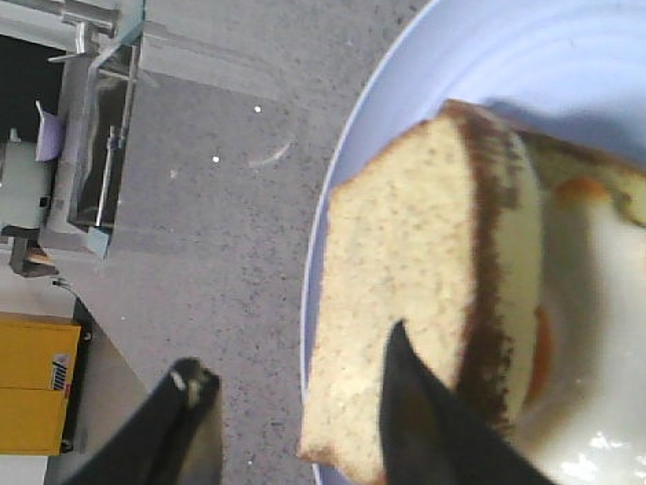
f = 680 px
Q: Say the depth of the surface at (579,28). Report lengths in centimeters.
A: 21.0 cm.
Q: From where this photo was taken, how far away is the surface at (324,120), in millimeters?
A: 377 mm.
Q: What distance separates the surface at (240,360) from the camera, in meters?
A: 0.431 m.
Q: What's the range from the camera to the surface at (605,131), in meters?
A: 0.210 m.
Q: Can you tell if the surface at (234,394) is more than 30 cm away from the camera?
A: Yep.
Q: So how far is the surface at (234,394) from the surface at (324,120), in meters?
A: 0.181 m.
